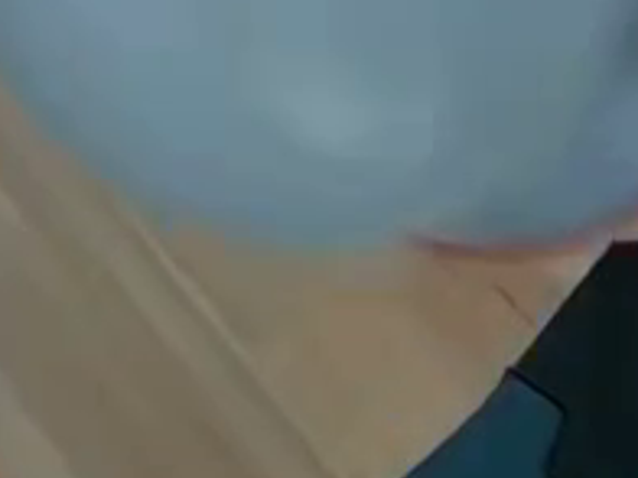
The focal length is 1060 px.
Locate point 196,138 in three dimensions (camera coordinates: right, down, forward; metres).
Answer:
(-0.012, -0.010, 0.113)

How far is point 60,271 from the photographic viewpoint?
0.379m

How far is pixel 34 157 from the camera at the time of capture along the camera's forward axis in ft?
1.228

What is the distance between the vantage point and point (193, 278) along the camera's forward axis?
0.347 meters

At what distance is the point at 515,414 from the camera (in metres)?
0.070

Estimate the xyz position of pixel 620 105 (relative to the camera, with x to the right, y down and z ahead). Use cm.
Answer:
(7.2, -3.2, 24.9)

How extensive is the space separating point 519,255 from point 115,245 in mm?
142

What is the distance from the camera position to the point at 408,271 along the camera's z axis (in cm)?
30.1

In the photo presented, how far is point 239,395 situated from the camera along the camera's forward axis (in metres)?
0.347

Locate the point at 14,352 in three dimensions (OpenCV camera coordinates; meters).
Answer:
(-0.099, 0.037, 0.401)

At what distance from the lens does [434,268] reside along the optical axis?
0.969ft

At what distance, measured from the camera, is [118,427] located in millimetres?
380

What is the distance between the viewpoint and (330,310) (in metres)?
0.320

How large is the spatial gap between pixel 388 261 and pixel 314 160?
0.198 meters
